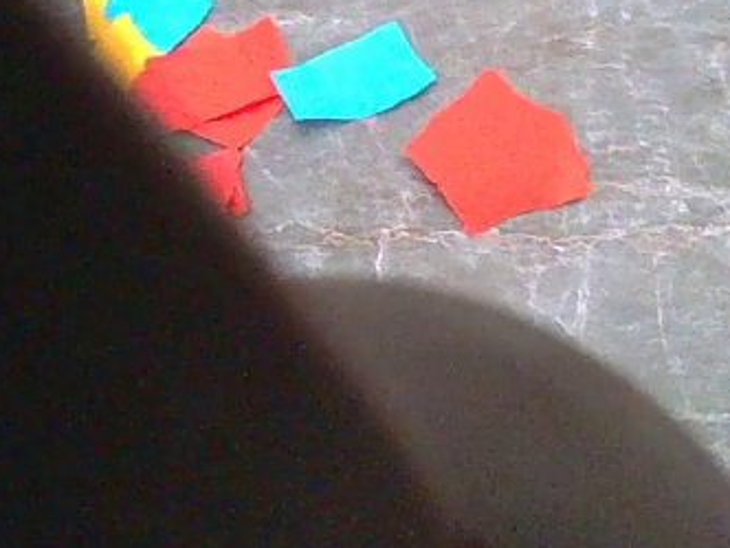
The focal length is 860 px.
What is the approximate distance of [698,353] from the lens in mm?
271

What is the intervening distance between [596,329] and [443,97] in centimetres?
10.6

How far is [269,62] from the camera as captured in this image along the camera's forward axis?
1.133 feet

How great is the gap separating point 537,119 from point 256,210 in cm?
10.9

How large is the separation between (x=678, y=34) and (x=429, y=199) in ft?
0.374

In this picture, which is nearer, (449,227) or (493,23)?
(449,227)

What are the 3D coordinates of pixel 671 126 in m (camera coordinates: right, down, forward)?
(0.109, -0.052, 0.303)

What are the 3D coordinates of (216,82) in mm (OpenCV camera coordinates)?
(-61, -78, 345)

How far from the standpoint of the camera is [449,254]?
29.9cm

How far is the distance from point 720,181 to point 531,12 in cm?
10.0

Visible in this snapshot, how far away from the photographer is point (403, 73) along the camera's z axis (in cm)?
33.2

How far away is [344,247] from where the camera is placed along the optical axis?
12.08 inches

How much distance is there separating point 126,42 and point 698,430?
10.60 inches

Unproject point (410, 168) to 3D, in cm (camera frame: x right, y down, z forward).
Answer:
(1.6, -3.9, 31.5)

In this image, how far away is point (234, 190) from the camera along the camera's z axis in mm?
324

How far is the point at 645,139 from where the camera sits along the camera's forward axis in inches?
11.94

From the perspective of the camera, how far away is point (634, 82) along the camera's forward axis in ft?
1.027

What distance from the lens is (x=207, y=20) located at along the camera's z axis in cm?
36.2

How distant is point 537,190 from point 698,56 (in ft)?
0.267

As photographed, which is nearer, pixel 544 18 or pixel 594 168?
pixel 594 168

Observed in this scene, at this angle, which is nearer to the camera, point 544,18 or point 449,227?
point 449,227
